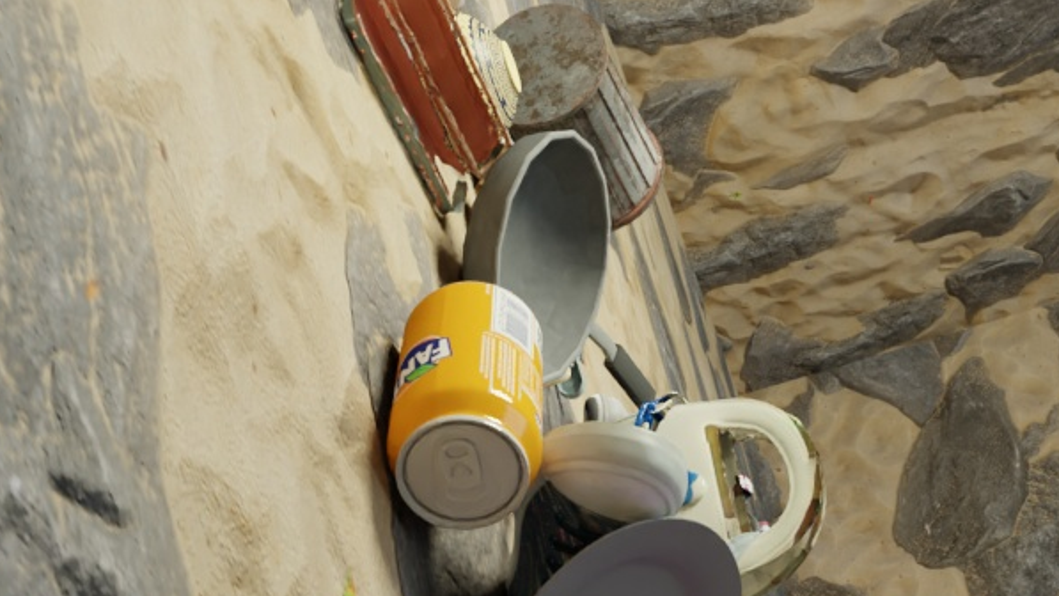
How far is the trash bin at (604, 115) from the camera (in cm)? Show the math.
Opposite edges: (522, 10), (625, 226)
True size ≈ 22.1 cm
Size in pixels = √((625 - 522)² + (226 - 10)²) = 239 px
Focal length ≈ 1630 px
Depth = focal length × true size / size in pixels = 1630 × 22.1 / 239 = 150.7 cm
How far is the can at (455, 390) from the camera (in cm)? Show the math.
Opposite edges: (467, 281), (461, 529)
True size ≈ 13.2 cm
Size in pixels = √((467 - 461)² + (529 - 281)²) = 248 px
Depth = focal length × true size / size in pixels = 1630 × 13.2 / 248 = 86.8 cm
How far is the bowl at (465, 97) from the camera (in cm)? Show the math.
Opposite edges: (442, 0), (495, 159)
True size ≈ 13.1 cm
Size in pixels = √((495 - 442)² + (159 - 0)²) = 168 px
Depth = focal length × true size / size in pixels = 1630 × 13.1 / 168 = 127.1 cm
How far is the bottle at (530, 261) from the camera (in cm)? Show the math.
Opposite edges: (548, 154), (548, 381)
True size ≈ 17.5 cm
Size in pixels = 381 - 154 = 227 px
Depth = focal length × true size / size in pixels = 1630 × 17.5 / 227 = 125.7 cm
